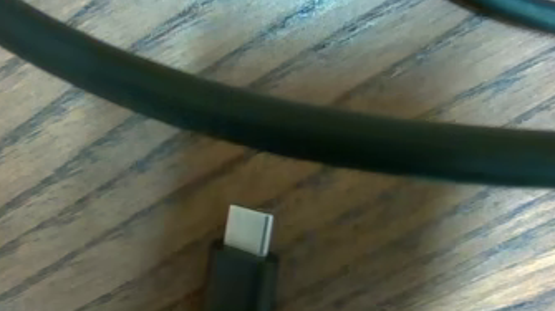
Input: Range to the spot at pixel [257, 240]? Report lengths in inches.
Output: Roughly 3.5 in.
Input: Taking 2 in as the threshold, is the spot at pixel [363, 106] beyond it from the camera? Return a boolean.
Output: True
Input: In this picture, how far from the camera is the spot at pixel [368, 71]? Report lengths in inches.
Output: Roughly 3.5 in.
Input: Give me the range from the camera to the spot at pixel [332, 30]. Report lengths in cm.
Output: Roughly 8.9 cm.
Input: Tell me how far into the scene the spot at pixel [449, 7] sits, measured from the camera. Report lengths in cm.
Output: Roughly 8.8 cm.
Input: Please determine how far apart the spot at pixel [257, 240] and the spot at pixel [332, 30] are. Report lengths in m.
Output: Roughly 0.037 m.
